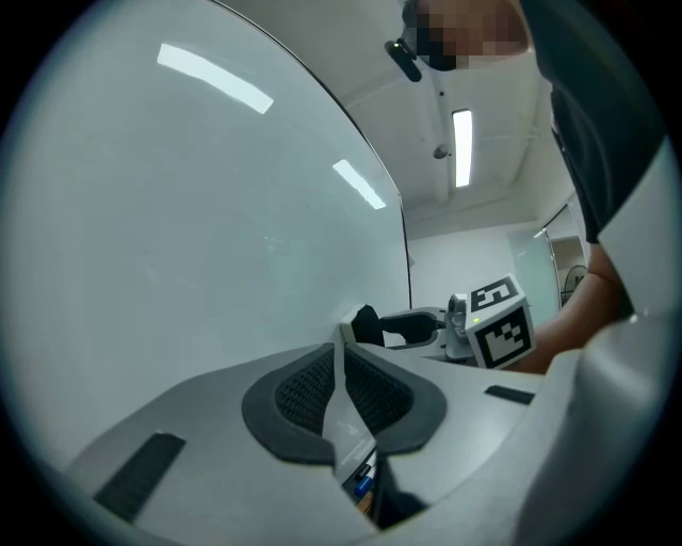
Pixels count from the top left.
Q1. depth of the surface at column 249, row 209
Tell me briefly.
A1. 13.8 centimeters, roughly.

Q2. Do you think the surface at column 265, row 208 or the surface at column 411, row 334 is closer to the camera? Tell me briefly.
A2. It's the surface at column 265, row 208.

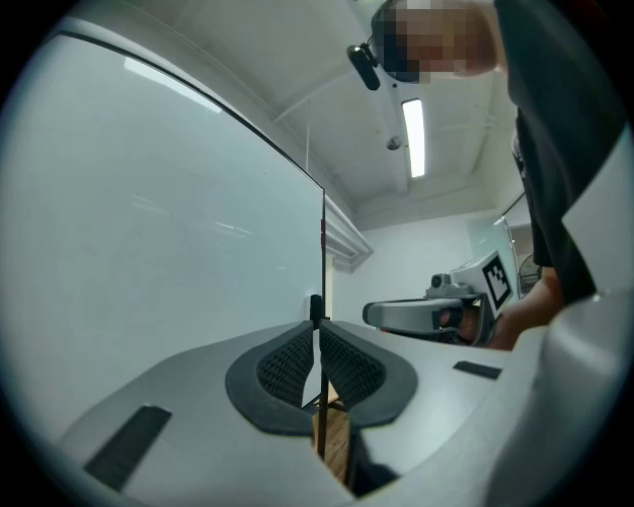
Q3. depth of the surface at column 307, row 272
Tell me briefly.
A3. 54.0 centimeters, roughly.

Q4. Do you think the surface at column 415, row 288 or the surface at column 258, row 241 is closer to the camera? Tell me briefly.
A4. It's the surface at column 258, row 241.

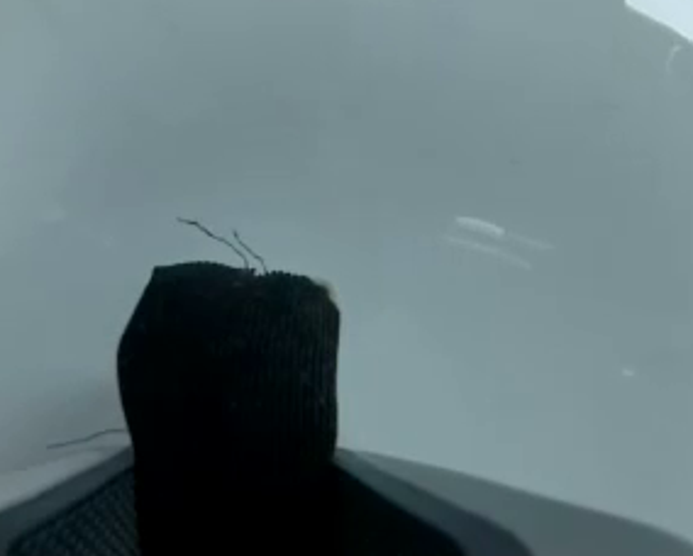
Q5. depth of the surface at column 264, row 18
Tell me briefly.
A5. 17.0 centimeters, roughly.

